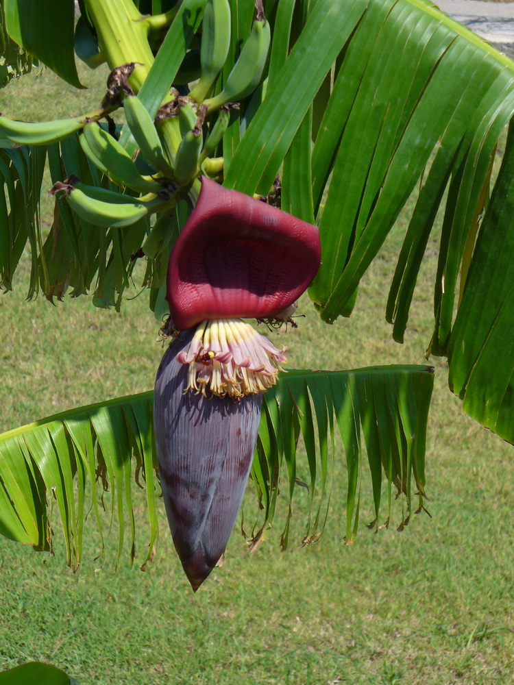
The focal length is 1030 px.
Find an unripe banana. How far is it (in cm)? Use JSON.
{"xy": [109, 209], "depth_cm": 88.9}
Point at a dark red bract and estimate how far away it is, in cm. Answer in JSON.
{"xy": [238, 259], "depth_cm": 87.3}
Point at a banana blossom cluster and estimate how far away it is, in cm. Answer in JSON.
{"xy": [223, 359], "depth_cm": 86.8}
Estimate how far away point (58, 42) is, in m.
1.121
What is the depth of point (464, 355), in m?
1.093
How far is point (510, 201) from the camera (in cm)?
100.9
